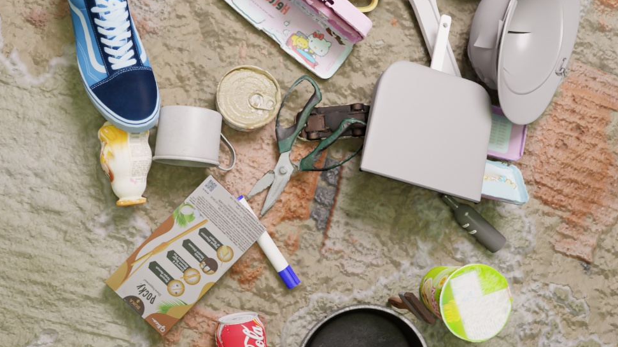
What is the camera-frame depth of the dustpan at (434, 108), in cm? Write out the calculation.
Edges: (444, 14), (444, 194)
Physical span parallel to the image plane ≈ 24.0 cm
Span in pixels = 194 − 14 = 180 px
Focal length ≈ 580 px
Depth = focal length × physical span / span in pixels = 580 × 24.0 / 180 = 77.3 cm
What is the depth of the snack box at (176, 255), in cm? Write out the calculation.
Edges: (239, 201), (133, 309)
Physical span parallel to the image plane ≈ 19.5 cm
Span in pixels = √((239 − 133)² + (309 − 201)²) = 151 px
Depth = focal length × physical span / span in pixels = 580 × 19.5 / 151 = 74.9 cm
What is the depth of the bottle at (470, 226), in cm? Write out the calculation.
Edges: (440, 194), (501, 248)
Physical span parallel to the image plane ≈ 11.8 cm
Span in pixels = √((501 − 440)² + (248 − 194)²) = 81 px
Depth = focal length × physical span / span in pixels = 580 × 11.8 / 81 = 84.5 cm
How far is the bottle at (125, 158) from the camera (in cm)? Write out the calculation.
Edges: (114, 125), (119, 206)
Physical span parallel to the image plane ≈ 10.3 cm
Span in pixels = √((119 − 114)² + (206 − 125)²) = 81 px
Depth = focal length × physical span / span in pixels = 580 × 10.3 / 81 = 73.8 cm
